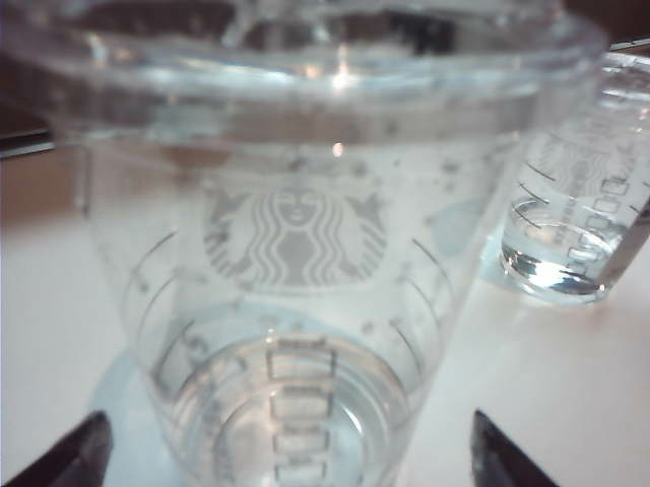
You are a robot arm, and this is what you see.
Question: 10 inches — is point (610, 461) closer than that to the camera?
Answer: yep

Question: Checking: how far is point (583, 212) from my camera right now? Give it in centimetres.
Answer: 22.4 centimetres.

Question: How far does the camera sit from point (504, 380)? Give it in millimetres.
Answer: Looks like 208 millimetres.

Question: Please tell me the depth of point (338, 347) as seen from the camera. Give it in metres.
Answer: 0.218 metres.

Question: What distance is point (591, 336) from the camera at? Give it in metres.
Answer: Approximately 0.236 metres.

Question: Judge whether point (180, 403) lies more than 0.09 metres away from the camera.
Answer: yep

